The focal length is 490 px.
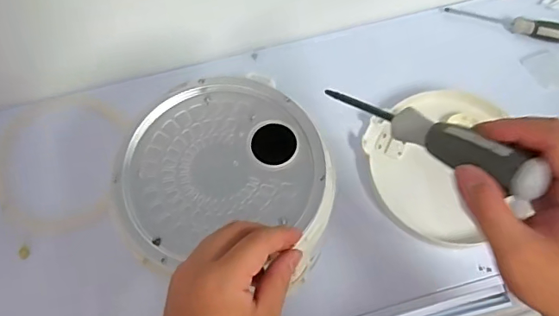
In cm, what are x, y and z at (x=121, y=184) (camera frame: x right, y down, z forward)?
(-13.9, 2.3, 42.9)

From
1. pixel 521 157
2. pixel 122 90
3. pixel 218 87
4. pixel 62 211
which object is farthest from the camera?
pixel 122 90

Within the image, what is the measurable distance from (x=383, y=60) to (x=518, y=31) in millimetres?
202

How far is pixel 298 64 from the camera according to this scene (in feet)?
2.583

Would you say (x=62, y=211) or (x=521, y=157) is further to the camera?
(x=62, y=211)

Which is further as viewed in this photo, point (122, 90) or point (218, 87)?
point (122, 90)

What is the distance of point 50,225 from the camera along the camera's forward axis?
2.049ft

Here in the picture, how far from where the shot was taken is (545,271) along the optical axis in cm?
29.1

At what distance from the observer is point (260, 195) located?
429 mm

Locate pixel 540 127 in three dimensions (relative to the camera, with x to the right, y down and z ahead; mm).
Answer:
(168, -20, 313)

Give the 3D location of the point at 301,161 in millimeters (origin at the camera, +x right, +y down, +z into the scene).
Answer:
(20, 3, 439)

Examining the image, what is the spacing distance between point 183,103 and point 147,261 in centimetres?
15.0

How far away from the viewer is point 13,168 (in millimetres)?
627

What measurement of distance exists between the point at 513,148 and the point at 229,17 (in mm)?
584

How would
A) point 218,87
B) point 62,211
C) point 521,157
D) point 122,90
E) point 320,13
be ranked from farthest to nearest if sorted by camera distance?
1. point 320,13
2. point 122,90
3. point 62,211
4. point 218,87
5. point 521,157

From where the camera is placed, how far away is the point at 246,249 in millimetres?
326

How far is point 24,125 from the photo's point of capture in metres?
0.640

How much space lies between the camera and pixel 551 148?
11.56 inches

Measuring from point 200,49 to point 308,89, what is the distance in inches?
7.35

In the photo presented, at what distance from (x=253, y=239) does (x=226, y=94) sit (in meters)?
0.180

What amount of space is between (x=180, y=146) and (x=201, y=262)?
163 millimetres

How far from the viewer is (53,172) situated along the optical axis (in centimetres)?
63.4
